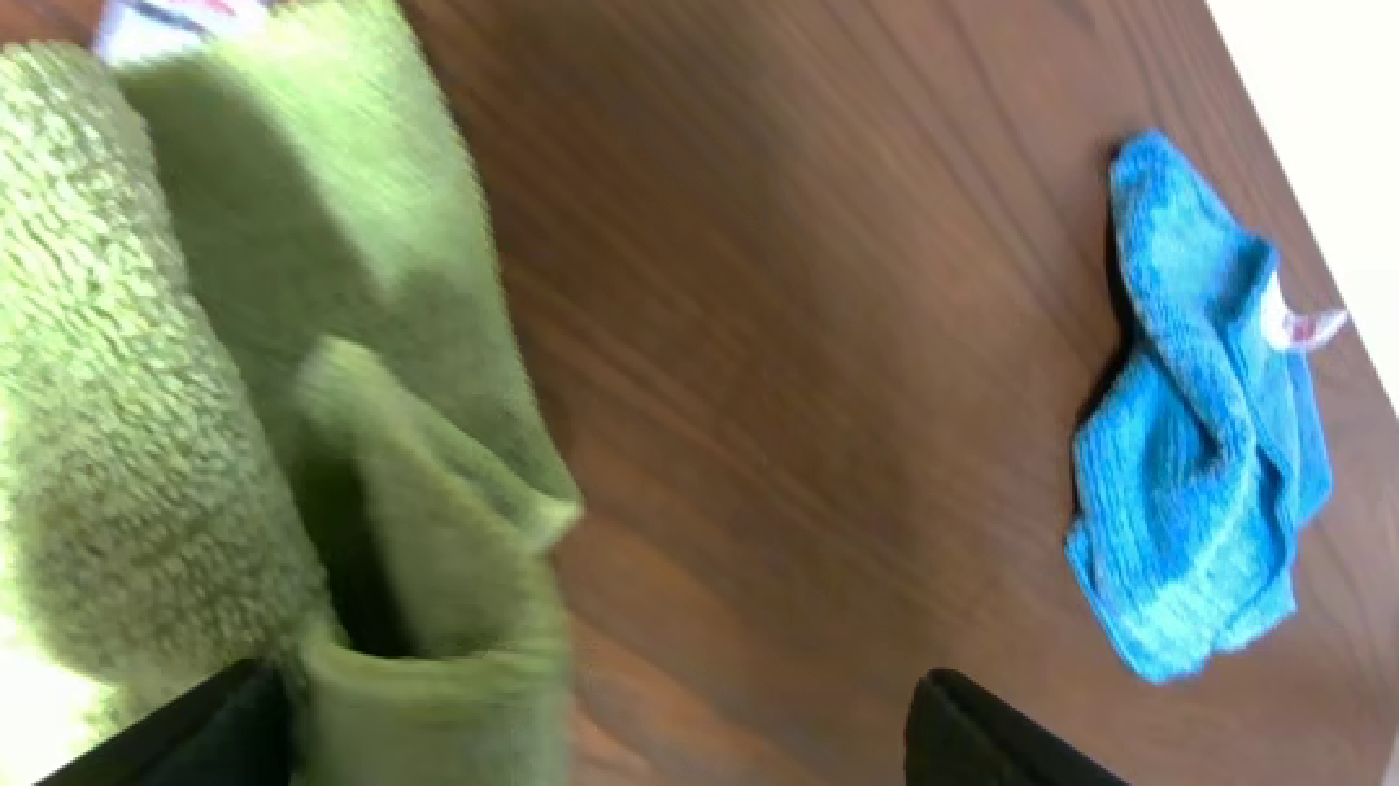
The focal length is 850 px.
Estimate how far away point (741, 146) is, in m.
0.214
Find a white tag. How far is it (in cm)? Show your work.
Pixel: (1299, 333)
Endpoints: (1262, 304), (1328, 339)
Size in the image = √((1328 − 1262)² + (339 − 304)²) = 75 px
Physical size ≈ 2.6 cm
Distance = focal length × physical size / size in the image = 850 × 2.6 / 75 = 29.5 cm
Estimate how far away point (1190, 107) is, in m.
0.338
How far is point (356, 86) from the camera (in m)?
0.144
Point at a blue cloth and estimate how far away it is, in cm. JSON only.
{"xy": [1200, 442], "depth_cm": 29.2}
